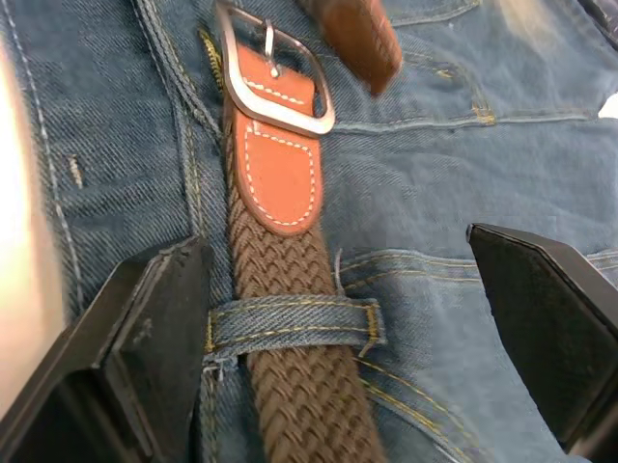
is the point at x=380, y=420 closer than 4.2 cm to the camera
no

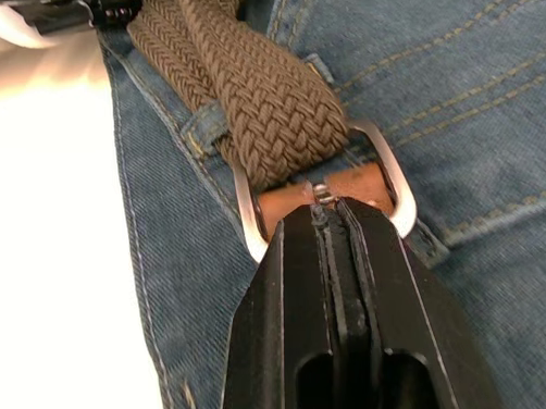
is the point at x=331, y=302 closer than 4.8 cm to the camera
no

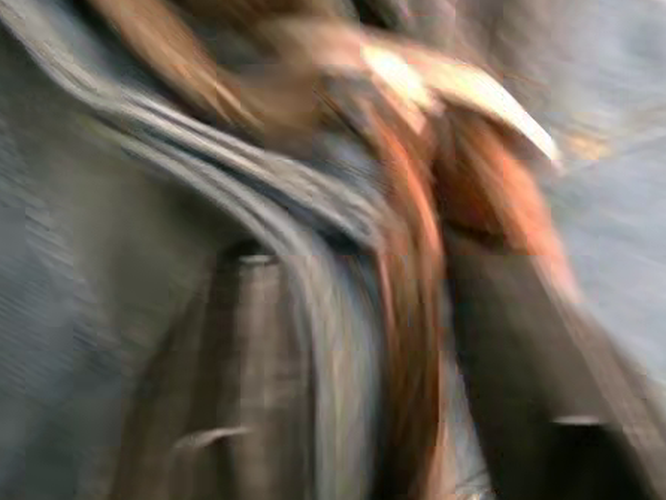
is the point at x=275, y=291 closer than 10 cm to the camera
yes

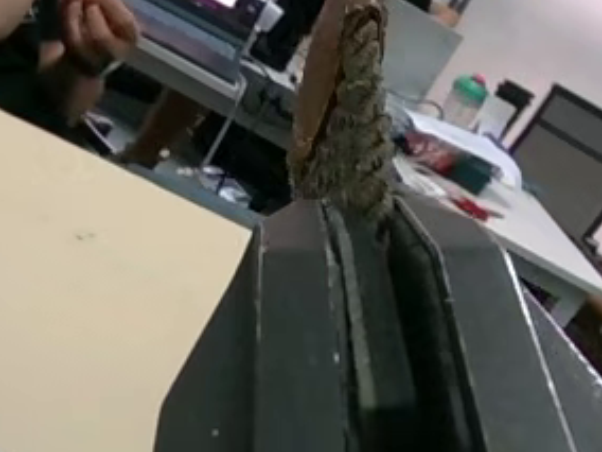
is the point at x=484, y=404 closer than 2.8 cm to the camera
no

